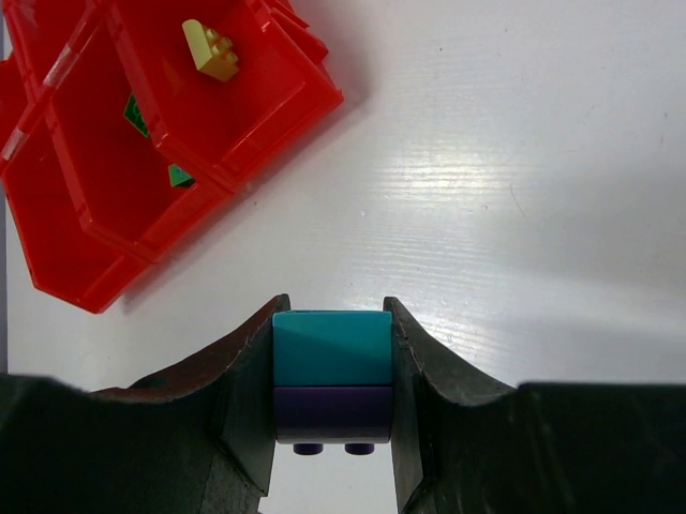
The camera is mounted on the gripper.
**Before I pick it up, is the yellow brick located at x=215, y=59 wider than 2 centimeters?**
Yes.

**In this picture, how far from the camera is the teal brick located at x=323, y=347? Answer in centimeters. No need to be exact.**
11

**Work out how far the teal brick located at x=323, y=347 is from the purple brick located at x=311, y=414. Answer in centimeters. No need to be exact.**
2

